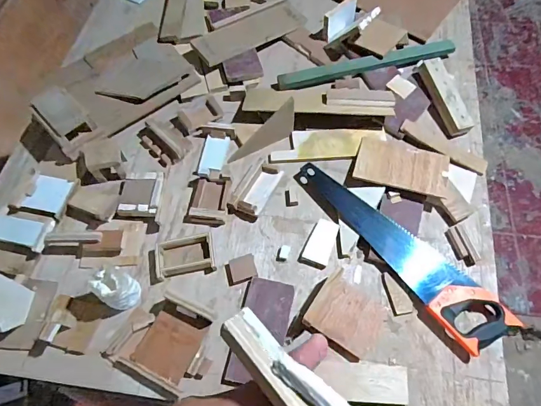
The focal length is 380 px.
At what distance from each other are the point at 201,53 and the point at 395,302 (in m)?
0.79

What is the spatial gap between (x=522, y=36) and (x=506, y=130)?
0.67 meters

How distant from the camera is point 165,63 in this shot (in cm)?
103.6

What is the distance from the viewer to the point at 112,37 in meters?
1.10

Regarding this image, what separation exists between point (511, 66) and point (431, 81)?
4.095ft

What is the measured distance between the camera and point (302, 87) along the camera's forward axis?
3.293ft

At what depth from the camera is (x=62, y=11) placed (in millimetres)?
1503

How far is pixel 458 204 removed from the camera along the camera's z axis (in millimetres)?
826

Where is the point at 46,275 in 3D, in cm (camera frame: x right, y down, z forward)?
(-46.1, 15.0, 82.5)

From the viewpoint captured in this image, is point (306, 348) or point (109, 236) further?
point (109, 236)

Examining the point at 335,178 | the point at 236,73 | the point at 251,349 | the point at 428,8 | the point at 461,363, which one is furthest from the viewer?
the point at 428,8

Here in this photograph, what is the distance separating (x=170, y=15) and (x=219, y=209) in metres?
0.64

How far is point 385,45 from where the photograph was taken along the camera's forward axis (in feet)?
3.40

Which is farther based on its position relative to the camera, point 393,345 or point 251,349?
point 393,345

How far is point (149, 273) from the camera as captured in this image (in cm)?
81.1

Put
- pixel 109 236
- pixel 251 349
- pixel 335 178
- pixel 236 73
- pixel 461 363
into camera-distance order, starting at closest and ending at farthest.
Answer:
pixel 251 349 → pixel 461 363 → pixel 109 236 → pixel 335 178 → pixel 236 73

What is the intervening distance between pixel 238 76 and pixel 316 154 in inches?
12.68

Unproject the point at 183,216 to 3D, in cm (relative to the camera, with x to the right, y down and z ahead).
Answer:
(-19.2, 3.0, 86.9)

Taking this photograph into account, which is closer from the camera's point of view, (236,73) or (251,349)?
(251,349)

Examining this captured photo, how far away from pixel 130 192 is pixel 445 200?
0.70 meters

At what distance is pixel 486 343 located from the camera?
70.4 centimetres

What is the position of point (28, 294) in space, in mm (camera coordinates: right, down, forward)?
(-468, 178, 777)

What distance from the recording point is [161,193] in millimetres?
866
